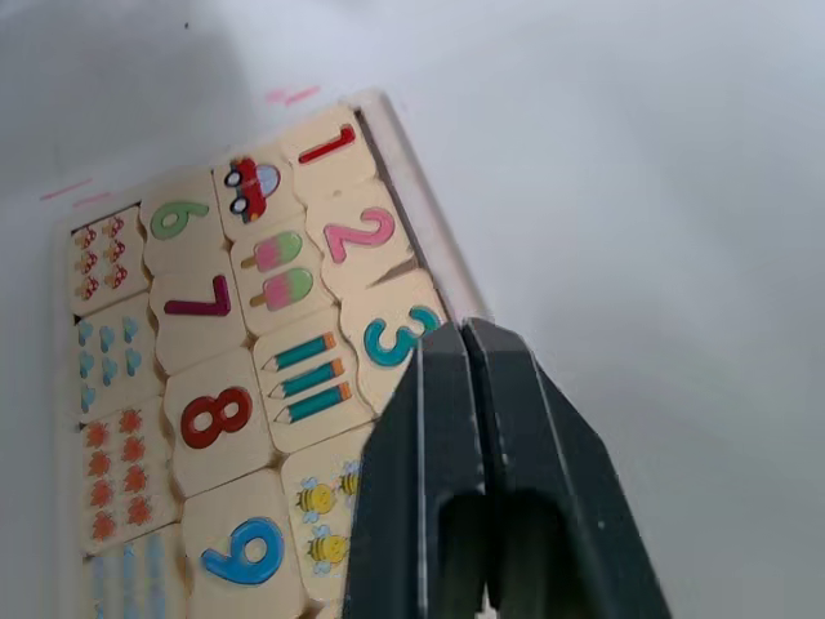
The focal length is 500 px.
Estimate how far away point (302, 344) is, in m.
0.142
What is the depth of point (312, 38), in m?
0.199
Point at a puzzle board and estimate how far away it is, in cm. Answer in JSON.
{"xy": [248, 302], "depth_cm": 15.1}
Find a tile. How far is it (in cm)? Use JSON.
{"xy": [304, 361], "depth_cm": 14.0}
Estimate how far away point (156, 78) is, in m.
0.211
